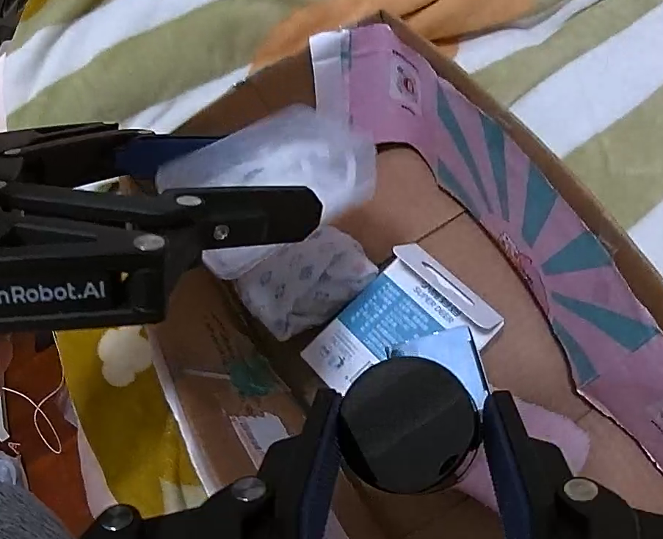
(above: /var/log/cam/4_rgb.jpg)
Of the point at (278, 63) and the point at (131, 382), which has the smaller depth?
point at (278, 63)
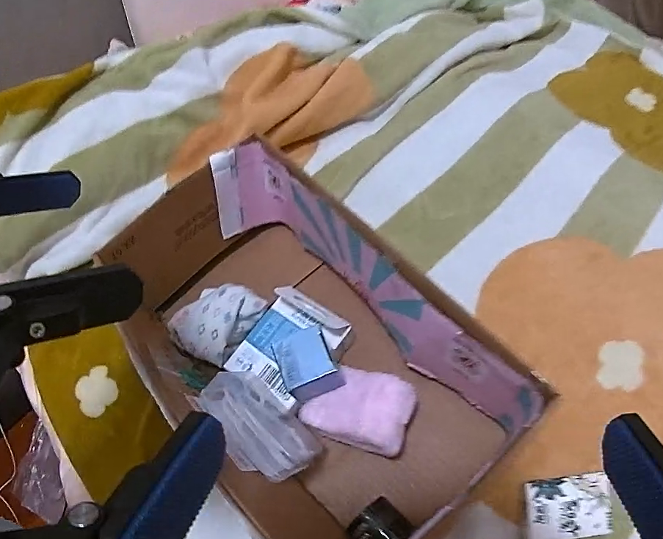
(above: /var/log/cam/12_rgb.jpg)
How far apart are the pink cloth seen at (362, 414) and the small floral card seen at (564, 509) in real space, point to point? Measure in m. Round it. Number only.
0.16
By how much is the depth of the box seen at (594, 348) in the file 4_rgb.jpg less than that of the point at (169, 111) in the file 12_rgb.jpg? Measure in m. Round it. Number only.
0.31
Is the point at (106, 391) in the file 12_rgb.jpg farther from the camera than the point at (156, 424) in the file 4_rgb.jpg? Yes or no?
Yes.
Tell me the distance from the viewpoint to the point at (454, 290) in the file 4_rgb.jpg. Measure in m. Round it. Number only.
0.22
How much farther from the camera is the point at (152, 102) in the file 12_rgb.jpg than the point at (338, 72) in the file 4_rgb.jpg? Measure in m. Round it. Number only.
0.24
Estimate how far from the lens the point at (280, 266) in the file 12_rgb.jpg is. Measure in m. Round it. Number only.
0.41
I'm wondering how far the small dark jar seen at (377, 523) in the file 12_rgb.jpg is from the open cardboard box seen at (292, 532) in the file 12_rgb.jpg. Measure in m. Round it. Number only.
0.06
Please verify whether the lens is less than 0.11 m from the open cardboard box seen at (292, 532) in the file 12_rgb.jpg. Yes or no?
No.
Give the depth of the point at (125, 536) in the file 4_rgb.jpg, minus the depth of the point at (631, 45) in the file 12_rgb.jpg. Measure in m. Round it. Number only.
-0.50
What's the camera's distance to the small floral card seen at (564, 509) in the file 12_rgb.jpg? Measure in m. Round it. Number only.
0.24
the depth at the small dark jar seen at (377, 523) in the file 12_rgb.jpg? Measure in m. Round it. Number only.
0.25
